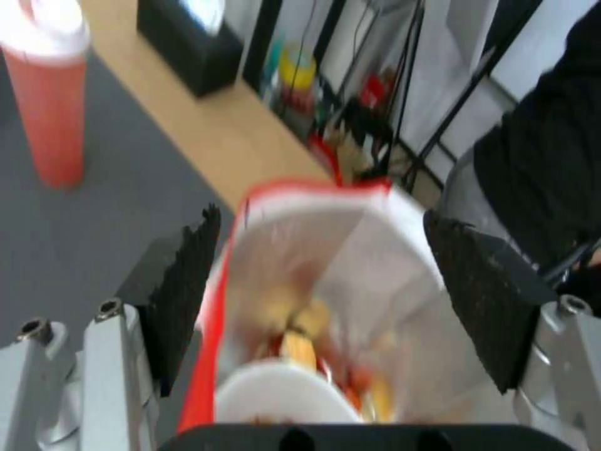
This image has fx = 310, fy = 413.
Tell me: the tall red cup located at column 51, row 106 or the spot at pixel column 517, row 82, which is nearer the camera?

The tall red cup located at column 51, row 106

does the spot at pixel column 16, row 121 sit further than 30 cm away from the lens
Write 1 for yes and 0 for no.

1

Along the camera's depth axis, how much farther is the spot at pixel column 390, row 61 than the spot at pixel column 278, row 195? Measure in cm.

Approx. 246 cm

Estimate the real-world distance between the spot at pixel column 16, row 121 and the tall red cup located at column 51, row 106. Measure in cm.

Approx. 17 cm

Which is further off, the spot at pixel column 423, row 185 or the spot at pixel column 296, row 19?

The spot at pixel column 423, row 185

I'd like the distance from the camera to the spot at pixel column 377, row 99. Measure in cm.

Approx. 253 cm

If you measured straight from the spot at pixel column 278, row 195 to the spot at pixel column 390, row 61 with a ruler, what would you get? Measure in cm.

Approx. 280 cm

